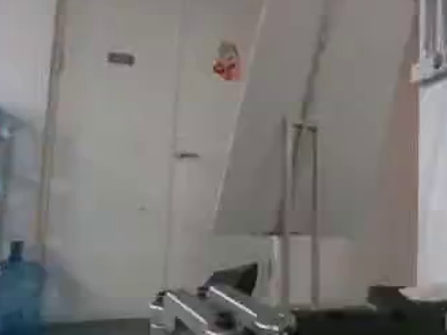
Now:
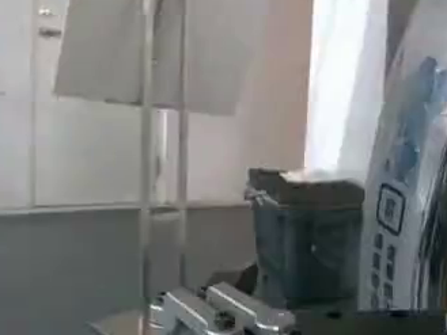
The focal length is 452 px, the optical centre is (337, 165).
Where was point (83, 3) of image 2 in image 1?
[239, 155]
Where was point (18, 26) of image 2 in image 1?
[160, 152]
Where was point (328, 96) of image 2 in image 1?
[440, 208]
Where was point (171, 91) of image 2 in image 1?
[305, 221]
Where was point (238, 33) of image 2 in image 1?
[359, 162]
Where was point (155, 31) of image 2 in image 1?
[292, 170]
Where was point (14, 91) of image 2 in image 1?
[154, 206]
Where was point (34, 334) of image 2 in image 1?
out of view
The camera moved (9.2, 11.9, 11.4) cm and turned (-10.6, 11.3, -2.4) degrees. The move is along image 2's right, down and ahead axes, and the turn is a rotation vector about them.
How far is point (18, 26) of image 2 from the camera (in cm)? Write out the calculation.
Same point in image 1: (160, 152)
Lens distortion: too large to triangulate
Depth ≈ 276.1 cm
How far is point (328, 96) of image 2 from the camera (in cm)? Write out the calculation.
Same point in image 1: (440, 208)
Lens distortion: small
With the camera's turn undone = (440, 208) rotated by (10.6, -11.3, 2.4) degrees = (349, 126)
Shift in y = 126 - 96 = 30 px
Pixels from centre = 126 - 165 = -39 px
Depth = (focal length × move down - pixels from centre × move ahead) / shift = (452 × 11.9 - (-39) × 11.4) / 30 = (5378.8 - (-444.6)) / 30 = 5823.4 / 30 = 194.1 cm
